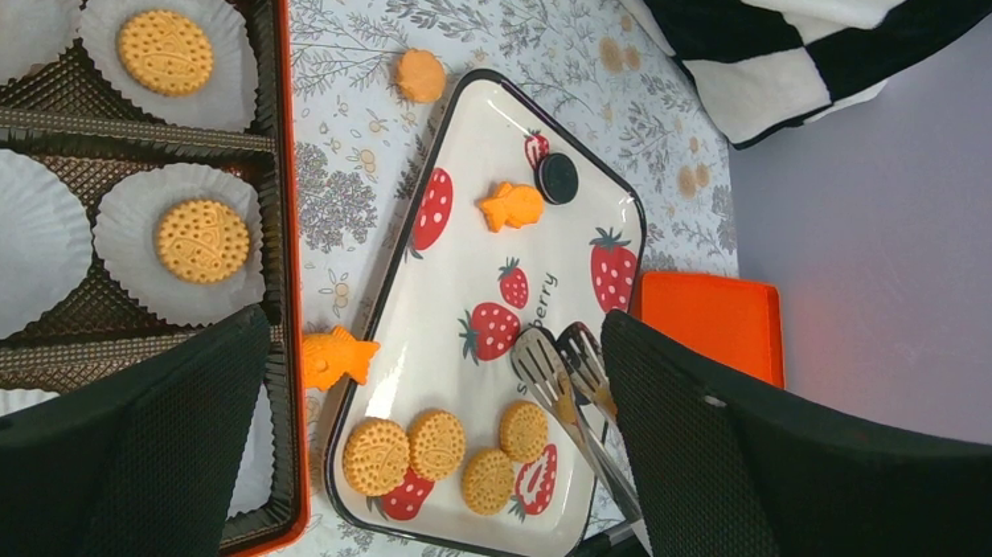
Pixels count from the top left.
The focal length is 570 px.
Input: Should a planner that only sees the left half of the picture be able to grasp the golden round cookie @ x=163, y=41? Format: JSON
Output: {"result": "yes"}
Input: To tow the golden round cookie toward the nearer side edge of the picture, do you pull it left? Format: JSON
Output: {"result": "yes"}
